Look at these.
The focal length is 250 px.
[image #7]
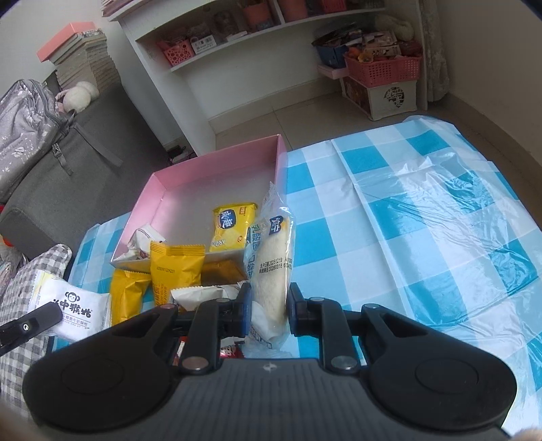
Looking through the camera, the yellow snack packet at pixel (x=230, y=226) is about 29.7 cm away.
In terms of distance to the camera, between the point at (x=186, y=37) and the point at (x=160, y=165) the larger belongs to the point at (x=160, y=165).
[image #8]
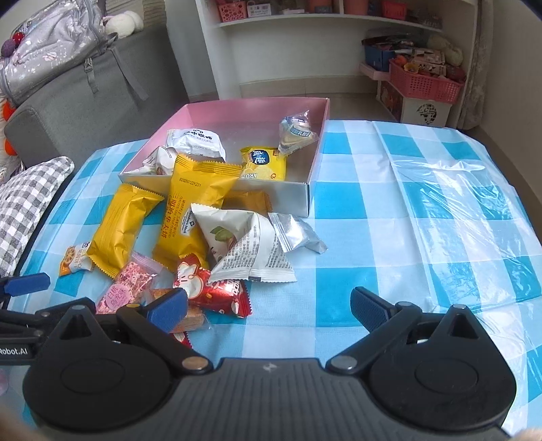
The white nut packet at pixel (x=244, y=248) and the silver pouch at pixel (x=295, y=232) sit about 4.7 cm from each other.
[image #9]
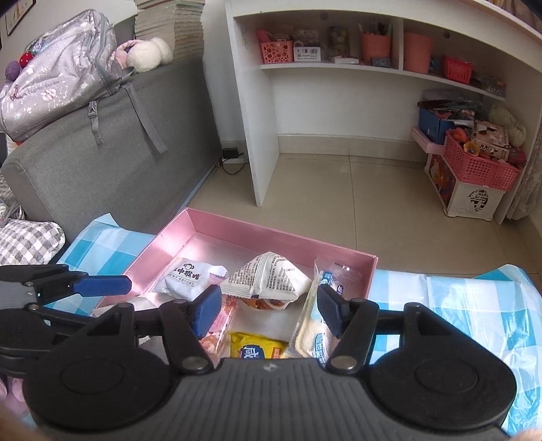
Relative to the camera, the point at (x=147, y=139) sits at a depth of 61.2 cm.
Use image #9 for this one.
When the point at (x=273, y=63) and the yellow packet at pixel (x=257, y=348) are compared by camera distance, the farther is the point at (x=273, y=63).
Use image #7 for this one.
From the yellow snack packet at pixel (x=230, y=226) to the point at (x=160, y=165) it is 94.9 cm.
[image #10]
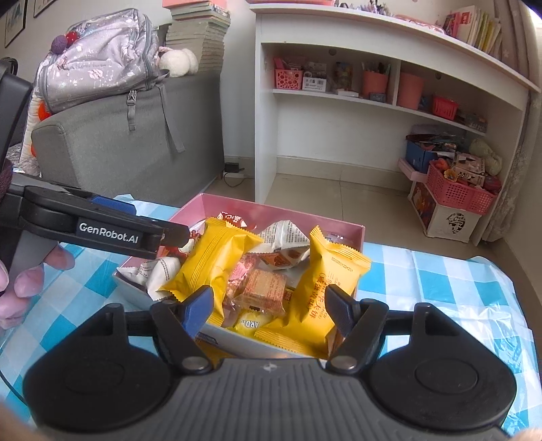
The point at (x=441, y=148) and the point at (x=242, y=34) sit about 97.9 cm from each other.
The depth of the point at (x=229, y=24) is 81.1 cm.
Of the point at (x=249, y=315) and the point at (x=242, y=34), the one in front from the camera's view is the point at (x=249, y=315).
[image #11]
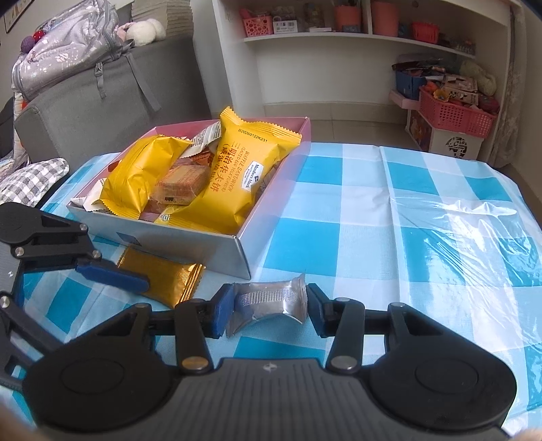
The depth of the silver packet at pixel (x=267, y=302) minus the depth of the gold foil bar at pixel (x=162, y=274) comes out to -4.7 cm.
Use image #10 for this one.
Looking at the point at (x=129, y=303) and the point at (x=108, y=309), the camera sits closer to the point at (x=108, y=309).
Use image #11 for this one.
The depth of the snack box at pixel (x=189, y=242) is 17.6 cm.
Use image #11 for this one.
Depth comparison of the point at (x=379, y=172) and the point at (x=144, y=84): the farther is the point at (x=144, y=84).
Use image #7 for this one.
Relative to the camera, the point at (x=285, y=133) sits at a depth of 104.1 cm.
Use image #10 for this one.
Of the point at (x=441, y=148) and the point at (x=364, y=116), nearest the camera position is the point at (x=441, y=148).
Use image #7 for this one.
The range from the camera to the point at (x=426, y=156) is 29.6 cm.
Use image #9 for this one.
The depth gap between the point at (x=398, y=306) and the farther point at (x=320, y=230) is 54.6 cm.
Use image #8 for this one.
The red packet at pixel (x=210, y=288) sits 18.5 cm from the camera.
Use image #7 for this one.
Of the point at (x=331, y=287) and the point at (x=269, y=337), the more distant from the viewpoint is the point at (x=331, y=287).
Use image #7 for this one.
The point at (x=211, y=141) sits 110.3 cm from the camera.
